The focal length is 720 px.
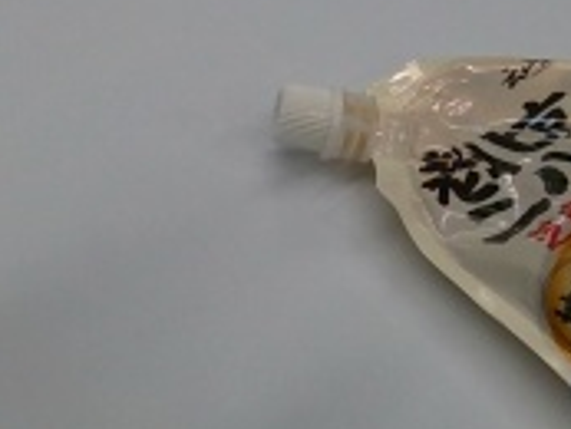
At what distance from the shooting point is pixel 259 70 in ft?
0.798

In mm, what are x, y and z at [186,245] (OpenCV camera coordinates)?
(-27, 9, 194)

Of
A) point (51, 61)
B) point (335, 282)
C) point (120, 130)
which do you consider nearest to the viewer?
point (335, 282)

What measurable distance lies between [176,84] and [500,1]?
0.118 m

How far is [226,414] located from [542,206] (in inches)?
3.68

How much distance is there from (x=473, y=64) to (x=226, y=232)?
95 millimetres

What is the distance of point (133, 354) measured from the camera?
171 millimetres

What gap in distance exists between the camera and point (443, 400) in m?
0.166

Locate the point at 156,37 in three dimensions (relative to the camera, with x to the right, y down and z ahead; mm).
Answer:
(-47, -63, 256)

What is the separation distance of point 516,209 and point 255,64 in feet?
0.329

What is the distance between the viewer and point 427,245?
186mm

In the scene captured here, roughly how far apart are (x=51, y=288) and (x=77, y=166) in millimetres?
46

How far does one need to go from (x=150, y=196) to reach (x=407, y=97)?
0.269 ft

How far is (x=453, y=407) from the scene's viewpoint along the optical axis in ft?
0.542

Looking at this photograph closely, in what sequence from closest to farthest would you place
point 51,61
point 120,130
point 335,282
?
point 335,282, point 120,130, point 51,61

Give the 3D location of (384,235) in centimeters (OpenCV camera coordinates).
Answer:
(2.5, 0.6, 19.7)

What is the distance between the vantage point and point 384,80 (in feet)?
0.758

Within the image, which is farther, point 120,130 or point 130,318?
point 120,130

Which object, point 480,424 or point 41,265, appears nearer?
point 480,424

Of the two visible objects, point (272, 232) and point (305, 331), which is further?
point (272, 232)

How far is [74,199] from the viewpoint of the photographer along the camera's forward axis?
0.670 ft

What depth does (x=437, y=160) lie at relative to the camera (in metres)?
0.204

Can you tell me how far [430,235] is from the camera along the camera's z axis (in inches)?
7.39
